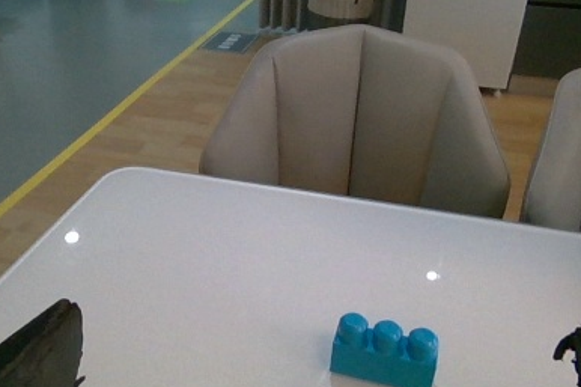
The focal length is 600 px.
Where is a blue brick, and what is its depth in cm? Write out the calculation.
Pixel: (380, 356)
Edge pixels: (333, 340), (436, 363)
Apparent size = sqrt((436 - 333)^2 + (363 - 340)^2) = 106 px
Actual size ≈ 9.3 cm
Distance from the camera = focal length * actual size / apparent size = 600 * 9.3 / 106 = 52.6 cm
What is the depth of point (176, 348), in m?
0.61
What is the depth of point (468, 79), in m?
0.87
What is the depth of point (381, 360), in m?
0.55
